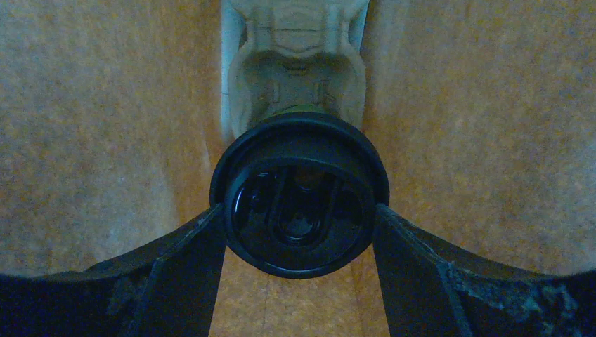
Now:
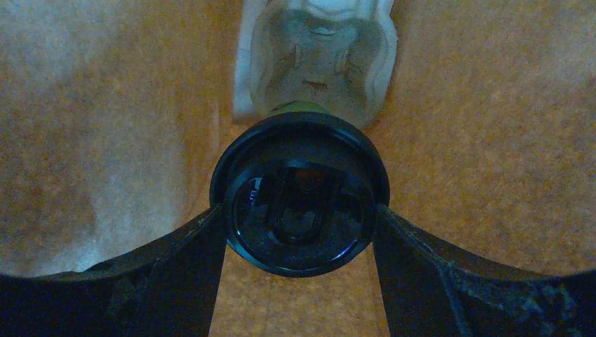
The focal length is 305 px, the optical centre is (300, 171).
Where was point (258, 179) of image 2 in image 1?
moved
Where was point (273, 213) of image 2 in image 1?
moved
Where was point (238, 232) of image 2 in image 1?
moved
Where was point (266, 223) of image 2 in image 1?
moved
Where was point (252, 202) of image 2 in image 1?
moved
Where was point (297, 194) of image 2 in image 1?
moved
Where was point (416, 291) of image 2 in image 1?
on the gripper
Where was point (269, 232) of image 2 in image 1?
moved
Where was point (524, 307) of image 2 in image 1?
on the gripper
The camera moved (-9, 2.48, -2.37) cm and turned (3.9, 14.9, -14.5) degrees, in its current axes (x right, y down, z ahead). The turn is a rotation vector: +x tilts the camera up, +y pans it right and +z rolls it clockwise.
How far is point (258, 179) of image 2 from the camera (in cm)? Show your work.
Match in image 1: it moved, so can't triangulate
Estimated depth ≈ 13.6 cm
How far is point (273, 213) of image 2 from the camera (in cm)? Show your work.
Match in image 1: it moved, so can't triangulate
Estimated depth ≈ 13.8 cm
